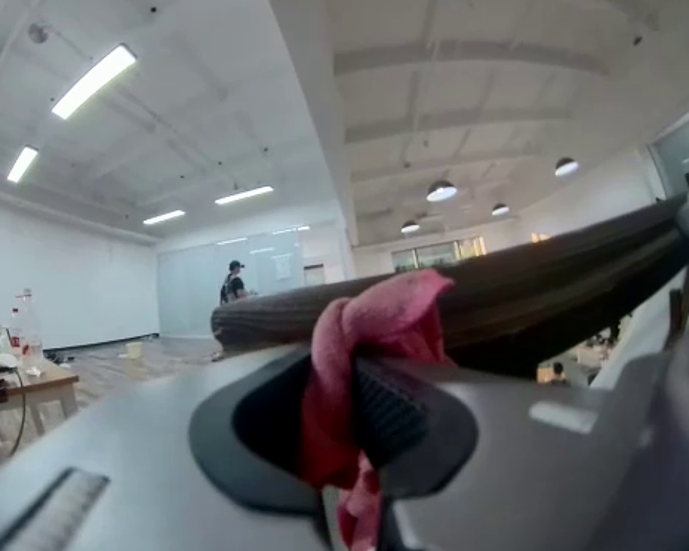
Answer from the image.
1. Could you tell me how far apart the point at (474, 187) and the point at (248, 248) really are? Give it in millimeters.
Roughly 7060mm in a straight line.
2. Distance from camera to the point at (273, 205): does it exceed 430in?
No.
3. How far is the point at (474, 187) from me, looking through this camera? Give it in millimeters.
It's roughly 6439mm from the lens.
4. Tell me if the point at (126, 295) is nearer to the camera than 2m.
No.
